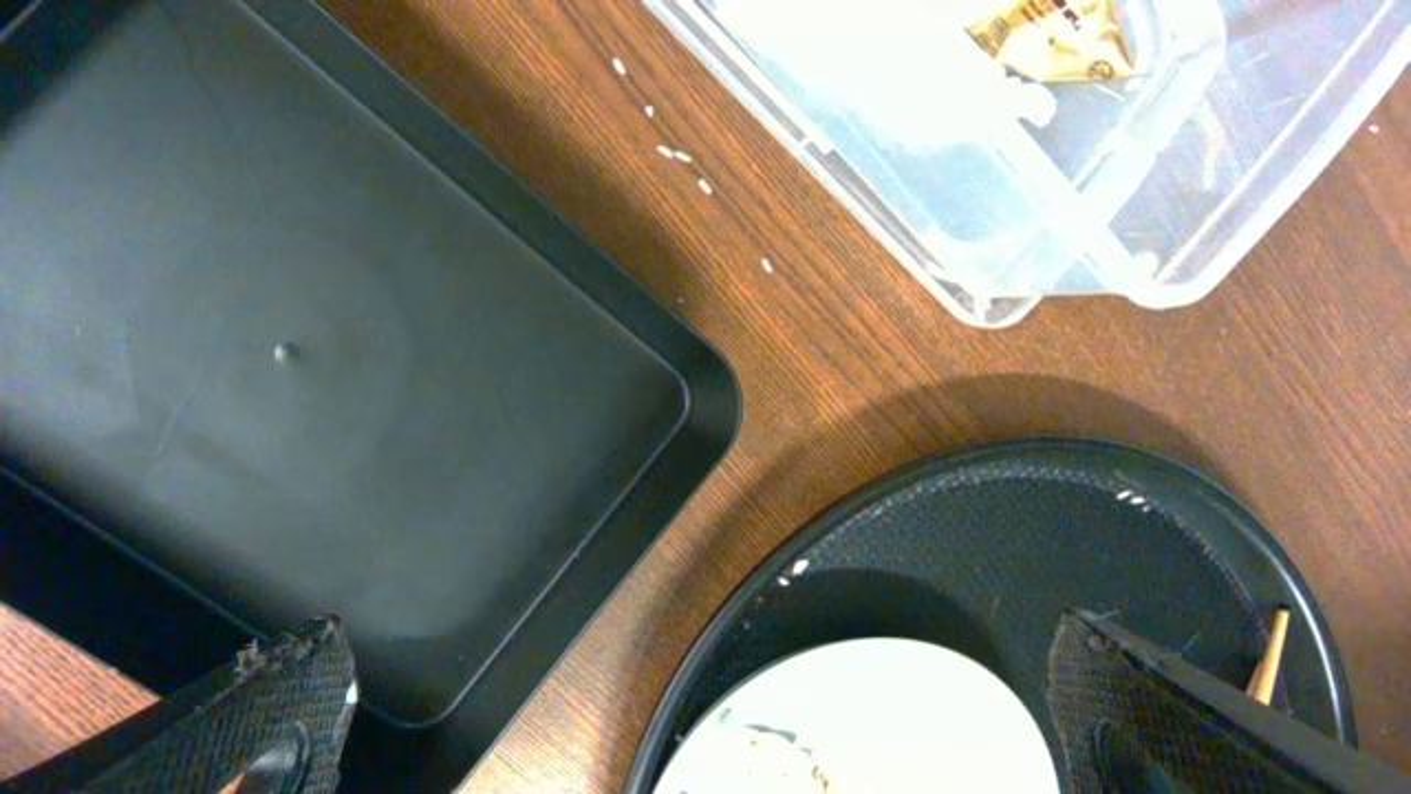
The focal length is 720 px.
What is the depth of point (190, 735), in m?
0.066
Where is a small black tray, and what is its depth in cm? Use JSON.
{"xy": [364, 415], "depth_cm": 25.3}
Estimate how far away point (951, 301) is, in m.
0.307
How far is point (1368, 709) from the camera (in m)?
0.378
